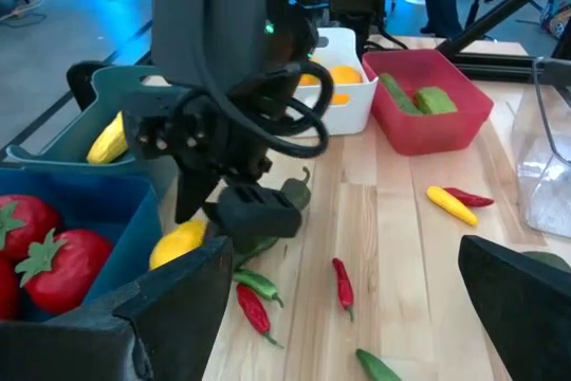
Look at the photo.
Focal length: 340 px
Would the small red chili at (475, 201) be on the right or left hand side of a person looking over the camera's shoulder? right
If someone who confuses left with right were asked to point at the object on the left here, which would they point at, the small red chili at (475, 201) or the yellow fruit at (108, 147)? the small red chili
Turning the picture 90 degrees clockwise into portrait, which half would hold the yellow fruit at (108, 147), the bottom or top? top
